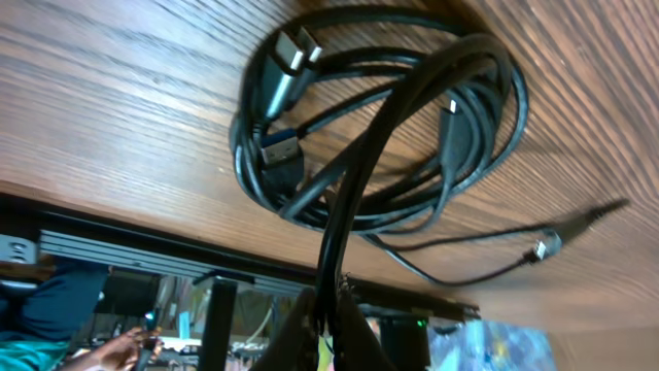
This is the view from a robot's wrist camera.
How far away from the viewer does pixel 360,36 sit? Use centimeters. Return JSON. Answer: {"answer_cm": 11.8}
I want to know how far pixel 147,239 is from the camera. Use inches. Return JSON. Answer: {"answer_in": 10.7}
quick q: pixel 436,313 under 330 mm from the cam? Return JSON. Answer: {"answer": false}
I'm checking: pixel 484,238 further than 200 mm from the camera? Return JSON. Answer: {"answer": true}
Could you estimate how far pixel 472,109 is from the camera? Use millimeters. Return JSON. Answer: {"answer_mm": 125}
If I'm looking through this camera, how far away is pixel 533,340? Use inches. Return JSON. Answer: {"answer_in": 31.4}
